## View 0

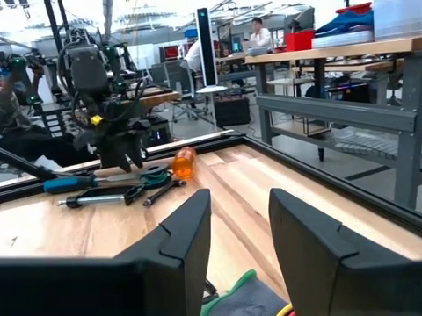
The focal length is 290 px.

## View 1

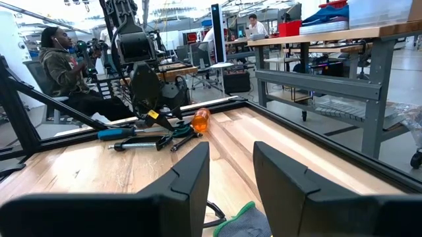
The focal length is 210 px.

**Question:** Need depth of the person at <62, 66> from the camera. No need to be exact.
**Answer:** Roughly 2.4 meters.

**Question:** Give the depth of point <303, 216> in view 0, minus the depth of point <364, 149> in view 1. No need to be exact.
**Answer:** -1.2 meters.

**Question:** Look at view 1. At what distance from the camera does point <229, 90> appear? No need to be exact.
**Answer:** Roughly 4.4 meters.

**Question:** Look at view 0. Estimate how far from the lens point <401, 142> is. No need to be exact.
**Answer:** Roughly 1.2 meters.

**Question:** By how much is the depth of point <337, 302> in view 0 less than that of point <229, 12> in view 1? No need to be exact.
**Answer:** 5.4 meters.

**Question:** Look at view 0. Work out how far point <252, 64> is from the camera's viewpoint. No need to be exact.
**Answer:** Roughly 2.2 meters.

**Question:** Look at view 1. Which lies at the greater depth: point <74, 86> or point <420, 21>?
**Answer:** Point <74, 86>.

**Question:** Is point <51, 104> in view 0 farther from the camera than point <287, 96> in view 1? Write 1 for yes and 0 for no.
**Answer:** 1

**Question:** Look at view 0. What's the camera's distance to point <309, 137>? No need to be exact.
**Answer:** Roughly 1.9 meters.

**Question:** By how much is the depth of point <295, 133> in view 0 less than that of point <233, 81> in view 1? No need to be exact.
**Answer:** 2.3 meters.

